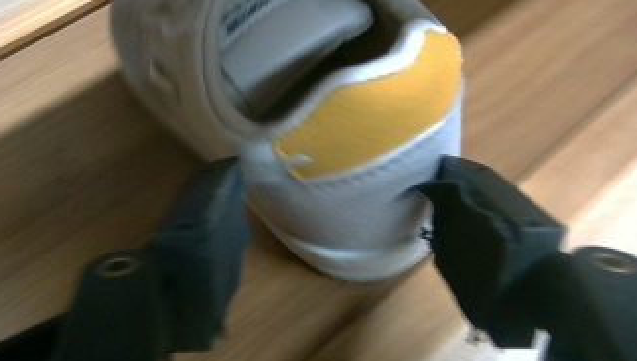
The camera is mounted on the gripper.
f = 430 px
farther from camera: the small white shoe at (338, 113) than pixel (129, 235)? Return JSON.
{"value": false}
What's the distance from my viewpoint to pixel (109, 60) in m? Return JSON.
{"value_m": 0.205}
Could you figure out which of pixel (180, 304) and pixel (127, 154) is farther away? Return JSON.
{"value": "pixel (127, 154)"}
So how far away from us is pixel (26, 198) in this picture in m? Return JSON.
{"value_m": 0.175}
